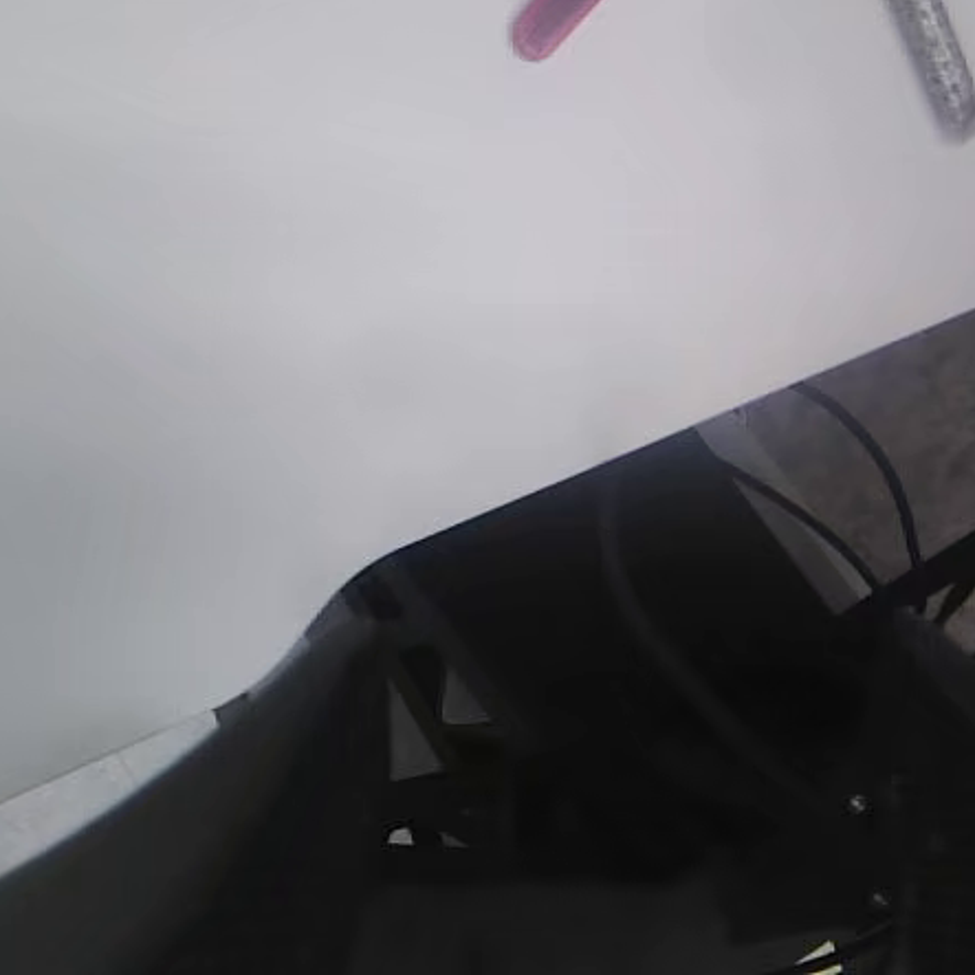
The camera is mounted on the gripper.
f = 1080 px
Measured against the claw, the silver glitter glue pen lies right.
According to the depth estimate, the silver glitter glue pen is 0.38m from the camera.
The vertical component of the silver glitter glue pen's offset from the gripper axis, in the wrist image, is 0.05m up.
